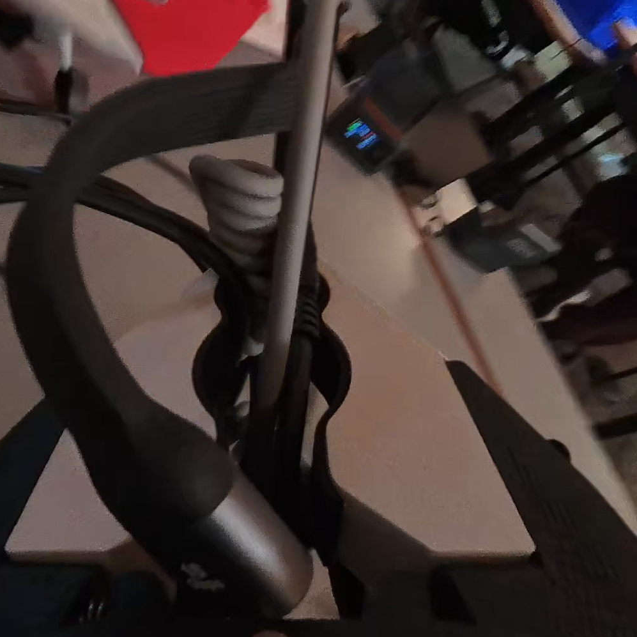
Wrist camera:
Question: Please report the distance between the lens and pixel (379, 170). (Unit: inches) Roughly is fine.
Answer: 22 in.

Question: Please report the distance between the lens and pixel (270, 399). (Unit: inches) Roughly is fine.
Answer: 4 in.

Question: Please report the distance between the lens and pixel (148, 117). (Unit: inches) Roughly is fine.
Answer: 3 in.

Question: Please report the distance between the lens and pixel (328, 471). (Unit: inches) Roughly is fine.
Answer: 3 in.

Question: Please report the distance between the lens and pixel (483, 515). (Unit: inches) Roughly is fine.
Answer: 3 in.

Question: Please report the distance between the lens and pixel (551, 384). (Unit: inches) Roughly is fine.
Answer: 25 in.

